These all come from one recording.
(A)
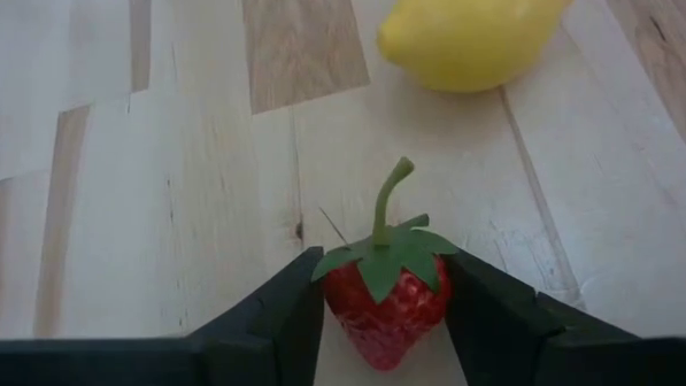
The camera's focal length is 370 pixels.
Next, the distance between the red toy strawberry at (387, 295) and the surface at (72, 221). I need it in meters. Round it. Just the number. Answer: 0.13
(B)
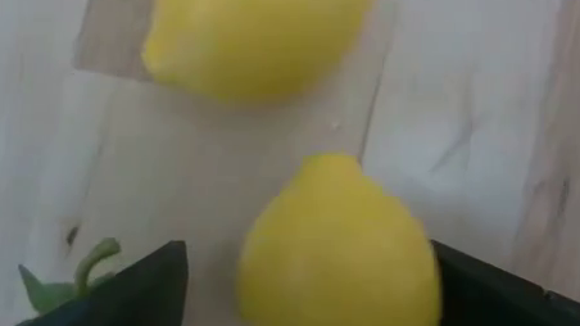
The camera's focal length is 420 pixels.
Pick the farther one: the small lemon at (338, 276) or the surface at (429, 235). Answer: surface at (429, 235)
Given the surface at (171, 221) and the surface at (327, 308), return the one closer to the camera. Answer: surface at (327, 308)
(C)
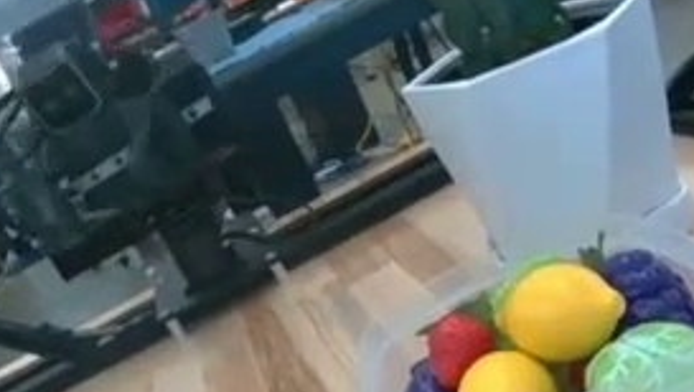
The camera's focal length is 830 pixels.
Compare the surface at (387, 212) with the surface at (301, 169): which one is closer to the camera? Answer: surface at (387, 212)
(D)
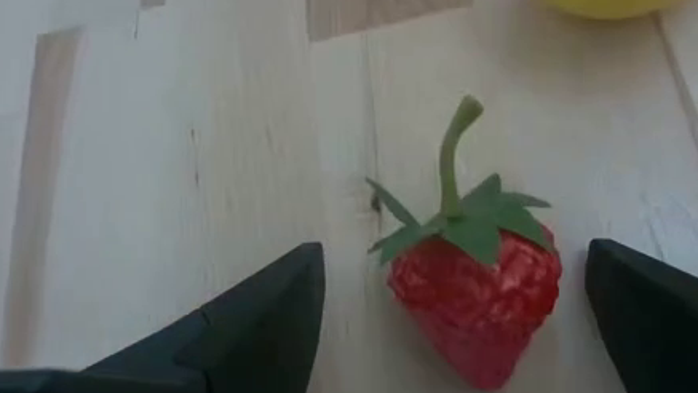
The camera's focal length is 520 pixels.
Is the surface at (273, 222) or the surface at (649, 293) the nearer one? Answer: surface at (649, 293)
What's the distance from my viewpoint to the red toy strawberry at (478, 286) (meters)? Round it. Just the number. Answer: 0.09
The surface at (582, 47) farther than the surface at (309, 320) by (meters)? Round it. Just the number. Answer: 0.03
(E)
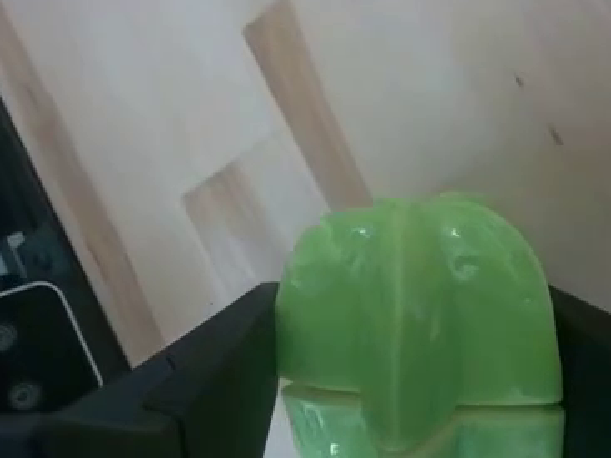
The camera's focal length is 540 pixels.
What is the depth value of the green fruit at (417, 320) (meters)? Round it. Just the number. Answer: 0.08
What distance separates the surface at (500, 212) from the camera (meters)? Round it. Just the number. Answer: 0.11
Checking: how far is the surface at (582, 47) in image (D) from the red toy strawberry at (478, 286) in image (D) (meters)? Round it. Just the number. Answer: 0.07
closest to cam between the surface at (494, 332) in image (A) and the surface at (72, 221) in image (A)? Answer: surface at (494, 332) in image (A)
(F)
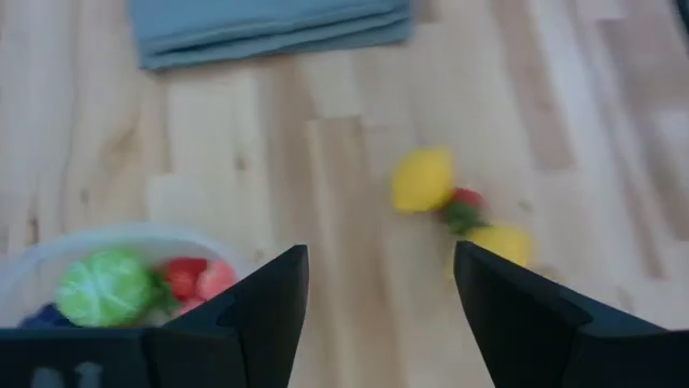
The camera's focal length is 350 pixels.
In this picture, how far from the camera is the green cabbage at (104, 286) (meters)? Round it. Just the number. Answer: 0.21
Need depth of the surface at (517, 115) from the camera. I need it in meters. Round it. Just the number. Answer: 0.30
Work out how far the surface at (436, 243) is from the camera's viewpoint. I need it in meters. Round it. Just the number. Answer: 0.27
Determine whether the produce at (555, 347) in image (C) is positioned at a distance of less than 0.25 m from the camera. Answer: Nope
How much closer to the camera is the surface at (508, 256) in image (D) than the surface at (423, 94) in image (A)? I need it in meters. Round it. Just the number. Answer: 0.04
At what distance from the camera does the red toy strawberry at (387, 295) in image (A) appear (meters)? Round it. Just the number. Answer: 0.09
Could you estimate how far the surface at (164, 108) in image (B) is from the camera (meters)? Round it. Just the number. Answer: 0.12
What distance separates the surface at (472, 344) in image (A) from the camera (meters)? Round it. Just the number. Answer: 0.08
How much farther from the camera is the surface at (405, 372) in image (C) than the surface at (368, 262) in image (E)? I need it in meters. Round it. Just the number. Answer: 0.35
